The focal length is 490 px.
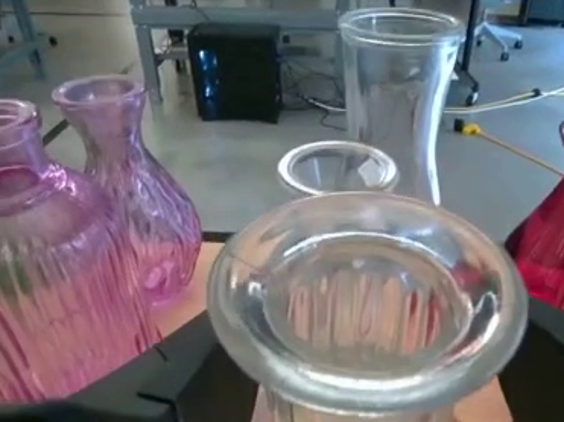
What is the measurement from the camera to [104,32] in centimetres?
435.0

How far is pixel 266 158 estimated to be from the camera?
2.556m

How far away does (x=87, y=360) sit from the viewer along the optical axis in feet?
0.598

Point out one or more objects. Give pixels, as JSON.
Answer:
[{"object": "tall clear vase", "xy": [399, 91]}]

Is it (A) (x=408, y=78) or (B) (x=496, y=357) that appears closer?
(B) (x=496, y=357)

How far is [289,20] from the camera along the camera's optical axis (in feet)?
9.605

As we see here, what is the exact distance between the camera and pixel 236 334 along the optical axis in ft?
0.242

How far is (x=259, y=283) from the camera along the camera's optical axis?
8.4cm

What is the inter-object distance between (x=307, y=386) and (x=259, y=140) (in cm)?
271.2

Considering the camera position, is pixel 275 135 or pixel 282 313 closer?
pixel 282 313

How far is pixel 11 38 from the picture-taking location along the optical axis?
3564mm

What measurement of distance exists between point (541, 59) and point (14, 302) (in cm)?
436.5

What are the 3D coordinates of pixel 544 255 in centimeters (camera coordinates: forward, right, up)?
(21.0, 11.8, -2.0)

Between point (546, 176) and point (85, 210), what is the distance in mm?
2547

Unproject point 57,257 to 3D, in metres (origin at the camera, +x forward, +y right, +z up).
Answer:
(0.163, -0.070, -0.015)

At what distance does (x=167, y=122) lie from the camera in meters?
2.969

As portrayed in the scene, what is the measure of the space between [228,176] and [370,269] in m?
2.354

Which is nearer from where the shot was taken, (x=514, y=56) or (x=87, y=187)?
(x=87, y=187)
